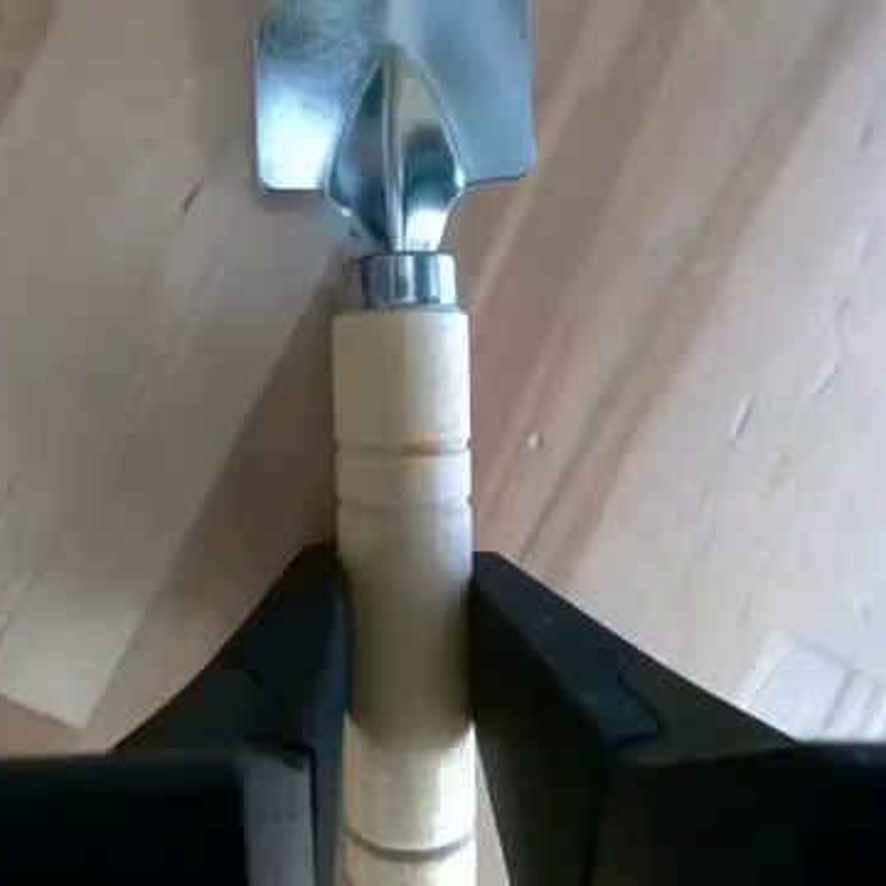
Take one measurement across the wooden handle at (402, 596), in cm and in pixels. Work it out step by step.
Real size ≈ 1.3 cm
Opposite edges: (349, 597), (465, 595)
Size in the image = sqrt((465 - 349)^2 + (597 - 595)^2) = 116 px
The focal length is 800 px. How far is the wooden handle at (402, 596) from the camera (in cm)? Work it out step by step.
Depth = focal length * real size / size in the image = 800 * 1.3 / 116 = 9.0 cm
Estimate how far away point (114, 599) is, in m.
0.095
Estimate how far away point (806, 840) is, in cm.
3.8
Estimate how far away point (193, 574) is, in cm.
9.7
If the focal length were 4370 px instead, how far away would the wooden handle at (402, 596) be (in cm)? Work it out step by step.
Depth = focal length * real size / size in the image = 4370 * 1.3 / 116 = 49.0 cm
